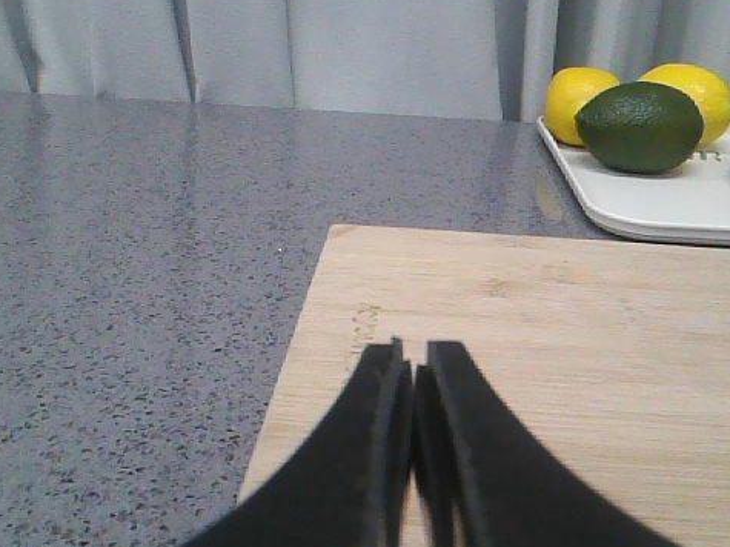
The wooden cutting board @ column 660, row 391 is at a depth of 263 mm.
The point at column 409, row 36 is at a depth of 657 mm.
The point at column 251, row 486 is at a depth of 218 mm.
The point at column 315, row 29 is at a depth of 661 mm.
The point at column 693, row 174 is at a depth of 541 mm.
